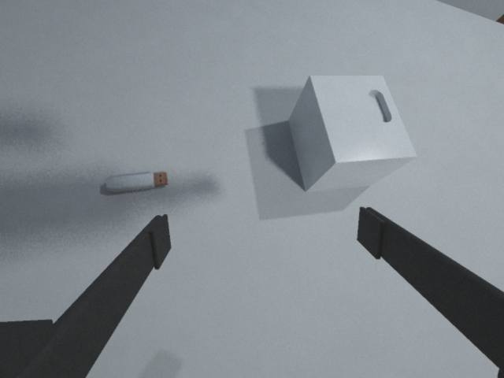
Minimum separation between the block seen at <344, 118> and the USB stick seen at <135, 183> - 13.8cm
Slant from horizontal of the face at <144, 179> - 2°
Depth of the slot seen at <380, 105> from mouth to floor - 0.6cm
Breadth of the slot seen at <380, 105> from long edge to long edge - 1.5cm
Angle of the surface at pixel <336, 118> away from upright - 90°
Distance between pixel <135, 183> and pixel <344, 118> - 19.7cm
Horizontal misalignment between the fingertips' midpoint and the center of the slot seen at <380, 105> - 17.4cm
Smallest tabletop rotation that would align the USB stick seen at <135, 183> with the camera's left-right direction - 11°
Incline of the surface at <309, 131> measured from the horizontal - 90°
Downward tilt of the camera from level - 67°
